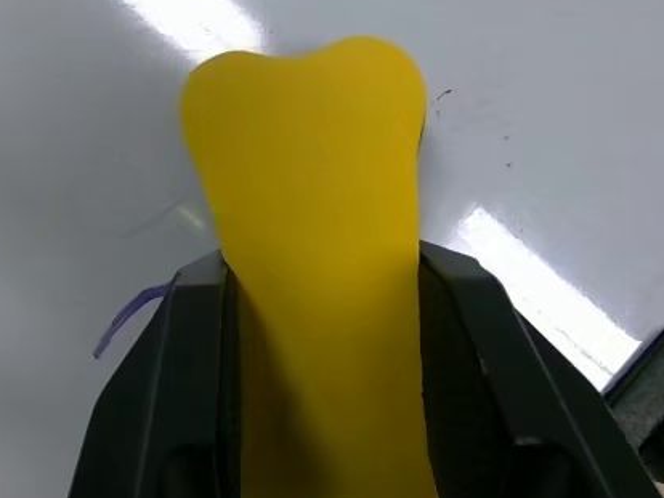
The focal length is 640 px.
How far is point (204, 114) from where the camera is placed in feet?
0.293

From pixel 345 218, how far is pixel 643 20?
0.073 meters

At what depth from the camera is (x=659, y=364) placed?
112 millimetres

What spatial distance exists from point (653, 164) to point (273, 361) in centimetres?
7.7

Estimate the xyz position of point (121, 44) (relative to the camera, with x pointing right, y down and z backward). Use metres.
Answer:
(-0.041, -0.040, -0.119)

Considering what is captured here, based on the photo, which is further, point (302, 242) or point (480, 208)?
point (480, 208)

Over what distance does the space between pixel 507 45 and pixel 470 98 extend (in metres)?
0.012

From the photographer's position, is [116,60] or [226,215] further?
[116,60]

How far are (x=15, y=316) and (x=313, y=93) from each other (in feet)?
0.239

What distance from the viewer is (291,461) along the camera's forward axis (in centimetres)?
9.2

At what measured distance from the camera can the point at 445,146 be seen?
0.119 m

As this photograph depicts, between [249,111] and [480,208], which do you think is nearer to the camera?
[249,111]

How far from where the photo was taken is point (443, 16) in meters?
0.119

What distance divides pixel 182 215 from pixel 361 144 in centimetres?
4.4

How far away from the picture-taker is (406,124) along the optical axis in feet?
0.303

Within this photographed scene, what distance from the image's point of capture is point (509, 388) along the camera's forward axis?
68mm

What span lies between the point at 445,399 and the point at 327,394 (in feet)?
0.057

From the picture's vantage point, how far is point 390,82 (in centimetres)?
9.2

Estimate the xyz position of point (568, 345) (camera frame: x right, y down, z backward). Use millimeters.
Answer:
(41, 17, -117)

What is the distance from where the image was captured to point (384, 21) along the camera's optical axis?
0.119 m

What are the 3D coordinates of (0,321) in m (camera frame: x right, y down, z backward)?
(-0.064, 0.014, -0.116)
